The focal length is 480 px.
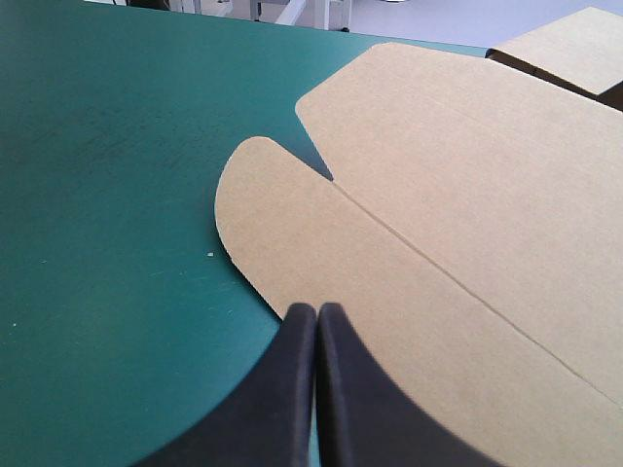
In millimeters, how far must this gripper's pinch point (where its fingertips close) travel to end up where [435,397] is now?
183

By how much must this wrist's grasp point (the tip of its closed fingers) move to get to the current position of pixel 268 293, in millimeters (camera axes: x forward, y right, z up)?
(215, -31, -26)

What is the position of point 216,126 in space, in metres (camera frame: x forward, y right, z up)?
(0.509, -0.098, 0.089)

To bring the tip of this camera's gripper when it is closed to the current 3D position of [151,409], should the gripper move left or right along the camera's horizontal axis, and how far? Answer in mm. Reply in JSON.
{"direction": "left", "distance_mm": 91}

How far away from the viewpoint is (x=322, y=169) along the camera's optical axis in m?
0.461

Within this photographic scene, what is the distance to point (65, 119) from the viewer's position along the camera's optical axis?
0.510m

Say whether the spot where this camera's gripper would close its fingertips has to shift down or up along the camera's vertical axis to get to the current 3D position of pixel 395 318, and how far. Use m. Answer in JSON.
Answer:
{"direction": "down", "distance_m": 0.037}

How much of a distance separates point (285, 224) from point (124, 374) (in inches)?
5.90

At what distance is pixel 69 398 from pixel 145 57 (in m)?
0.474

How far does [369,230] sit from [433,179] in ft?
0.210

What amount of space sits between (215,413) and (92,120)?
504 mm

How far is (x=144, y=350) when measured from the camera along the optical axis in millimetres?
304

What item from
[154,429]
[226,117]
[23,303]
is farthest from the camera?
[226,117]

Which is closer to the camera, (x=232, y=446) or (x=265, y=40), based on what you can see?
(x=232, y=446)

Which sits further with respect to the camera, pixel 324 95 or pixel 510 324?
pixel 324 95

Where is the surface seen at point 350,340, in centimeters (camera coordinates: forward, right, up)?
(9.9, 0.8, -2.7)

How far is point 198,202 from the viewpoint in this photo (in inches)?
16.33

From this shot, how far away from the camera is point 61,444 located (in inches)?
10.19

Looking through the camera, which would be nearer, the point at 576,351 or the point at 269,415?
the point at 269,415

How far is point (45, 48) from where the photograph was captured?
64.4cm

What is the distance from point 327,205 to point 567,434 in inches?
8.12

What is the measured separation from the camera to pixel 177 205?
411mm

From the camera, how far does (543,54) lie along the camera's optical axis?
42.3cm

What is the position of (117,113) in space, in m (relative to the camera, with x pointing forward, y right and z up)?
(0.523, -0.208, 0.105)

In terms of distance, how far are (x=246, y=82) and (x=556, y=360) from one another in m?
0.455

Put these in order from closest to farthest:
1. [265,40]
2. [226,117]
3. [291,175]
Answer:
[291,175] < [226,117] < [265,40]

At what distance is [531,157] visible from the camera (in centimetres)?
35.5
